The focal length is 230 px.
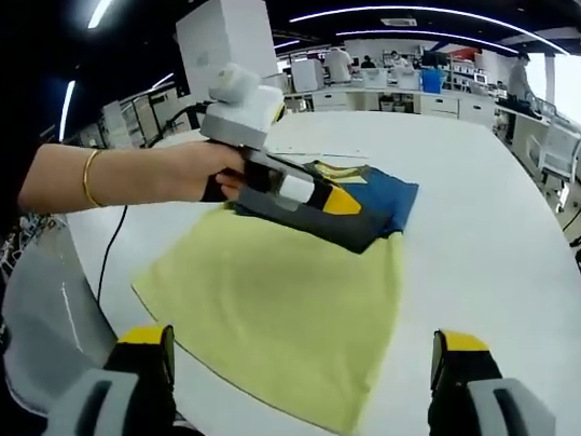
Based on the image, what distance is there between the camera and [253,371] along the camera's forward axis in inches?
6.73

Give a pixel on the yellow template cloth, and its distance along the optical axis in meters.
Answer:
[276,317], 0.218 meters

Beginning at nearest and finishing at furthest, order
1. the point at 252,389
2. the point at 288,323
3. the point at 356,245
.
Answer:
the point at 252,389, the point at 288,323, the point at 356,245

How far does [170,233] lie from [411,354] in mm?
426

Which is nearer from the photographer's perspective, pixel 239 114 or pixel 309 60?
pixel 239 114

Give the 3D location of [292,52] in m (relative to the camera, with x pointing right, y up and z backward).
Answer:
(0.012, 4.996, -5.518)

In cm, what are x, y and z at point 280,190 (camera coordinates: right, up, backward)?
(-0.9, 2.5, -20.6)

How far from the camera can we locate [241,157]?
0.197 meters

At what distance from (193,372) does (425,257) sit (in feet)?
0.953

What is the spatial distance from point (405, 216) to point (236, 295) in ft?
0.822

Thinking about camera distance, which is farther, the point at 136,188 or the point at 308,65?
the point at 308,65

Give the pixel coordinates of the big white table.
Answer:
(502, 229)

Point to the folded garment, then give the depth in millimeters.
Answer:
(368, 203), 341 millimeters

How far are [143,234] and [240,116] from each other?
0.383 metres

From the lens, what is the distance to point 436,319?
0.564 feet

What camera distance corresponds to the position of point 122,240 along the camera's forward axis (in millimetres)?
422

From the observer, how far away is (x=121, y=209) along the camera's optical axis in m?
0.582

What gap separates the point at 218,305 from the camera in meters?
0.242

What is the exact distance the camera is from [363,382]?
0.473 ft

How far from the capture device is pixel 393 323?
183mm
